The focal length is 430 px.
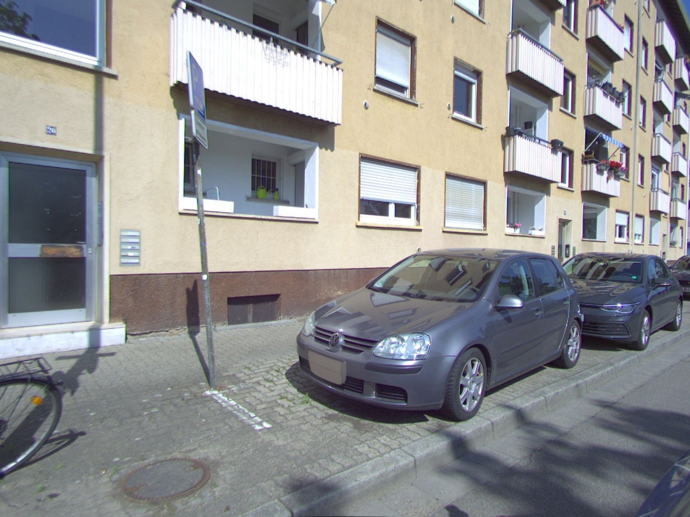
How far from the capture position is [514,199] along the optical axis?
1518 cm

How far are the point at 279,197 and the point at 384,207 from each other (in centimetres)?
234

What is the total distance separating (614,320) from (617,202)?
14697 millimetres

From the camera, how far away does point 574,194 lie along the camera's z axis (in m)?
15.5

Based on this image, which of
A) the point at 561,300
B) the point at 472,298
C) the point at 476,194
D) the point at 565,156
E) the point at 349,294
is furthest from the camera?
the point at 565,156

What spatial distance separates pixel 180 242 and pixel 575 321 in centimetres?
552

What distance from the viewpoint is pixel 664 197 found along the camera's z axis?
2257 cm

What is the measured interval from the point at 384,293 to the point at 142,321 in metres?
3.67

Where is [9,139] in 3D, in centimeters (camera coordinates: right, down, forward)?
(-393, -135, 499)

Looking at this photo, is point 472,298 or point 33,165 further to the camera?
point 33,165

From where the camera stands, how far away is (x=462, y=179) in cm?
1116

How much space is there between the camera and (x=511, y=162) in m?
12.2

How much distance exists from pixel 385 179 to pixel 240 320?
4.29m

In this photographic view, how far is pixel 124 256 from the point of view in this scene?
20.0 ft

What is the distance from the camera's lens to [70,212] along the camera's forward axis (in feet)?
18.6

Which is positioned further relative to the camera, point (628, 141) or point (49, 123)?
point (628, 141)

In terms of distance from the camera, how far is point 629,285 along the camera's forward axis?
21.9 feet

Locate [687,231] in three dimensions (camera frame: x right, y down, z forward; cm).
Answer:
(2406, -182, 3011)

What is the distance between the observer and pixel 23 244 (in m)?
5.33

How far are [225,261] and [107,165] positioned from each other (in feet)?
6.96

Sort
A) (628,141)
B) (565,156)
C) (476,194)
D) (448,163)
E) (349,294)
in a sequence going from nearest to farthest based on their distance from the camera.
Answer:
1. (349,294)
2. (448,163)
3. (476,194)
4. (565,156)
5. (628,141)

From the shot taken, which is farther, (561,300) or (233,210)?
(233,210)

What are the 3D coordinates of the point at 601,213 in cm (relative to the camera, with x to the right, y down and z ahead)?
(1082, -182, 1807)
